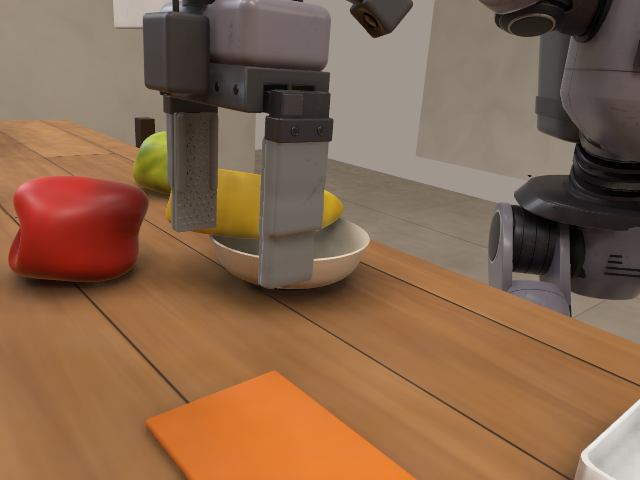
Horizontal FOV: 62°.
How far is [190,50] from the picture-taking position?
0.247 metres

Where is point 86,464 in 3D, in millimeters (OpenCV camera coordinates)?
(-117, 112, 267)

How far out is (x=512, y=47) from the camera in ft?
15.540

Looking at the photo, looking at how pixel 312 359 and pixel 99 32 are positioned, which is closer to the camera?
pixel 312 359

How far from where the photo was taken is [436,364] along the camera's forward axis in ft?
1.246

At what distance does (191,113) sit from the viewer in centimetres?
32.3

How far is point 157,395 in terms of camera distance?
324mm

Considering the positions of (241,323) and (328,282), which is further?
(328,282)

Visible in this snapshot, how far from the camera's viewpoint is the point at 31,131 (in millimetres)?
1245

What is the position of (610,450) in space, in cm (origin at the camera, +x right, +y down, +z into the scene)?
(15.8, 11.5, 29.1)

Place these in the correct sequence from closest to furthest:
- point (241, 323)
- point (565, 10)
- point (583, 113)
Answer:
point (241, 323), point (565, 10), point (583, 113)

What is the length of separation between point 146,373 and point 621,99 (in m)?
0.617

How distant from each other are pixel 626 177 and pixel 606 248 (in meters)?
0.121

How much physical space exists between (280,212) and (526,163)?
4980mm

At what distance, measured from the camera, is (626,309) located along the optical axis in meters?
2.233

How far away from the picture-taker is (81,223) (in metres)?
0.431

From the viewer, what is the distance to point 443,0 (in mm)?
5190

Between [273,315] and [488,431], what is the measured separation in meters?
0.191

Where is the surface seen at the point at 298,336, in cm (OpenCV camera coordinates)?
(-1.6, 7.3, 40.5)

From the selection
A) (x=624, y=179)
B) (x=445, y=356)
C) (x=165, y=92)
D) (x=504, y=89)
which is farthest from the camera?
(x=504, y=89)

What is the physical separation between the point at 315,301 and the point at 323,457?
0.200 metres

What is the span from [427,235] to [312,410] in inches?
110.29

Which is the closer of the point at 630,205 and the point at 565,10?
the point at 565,10
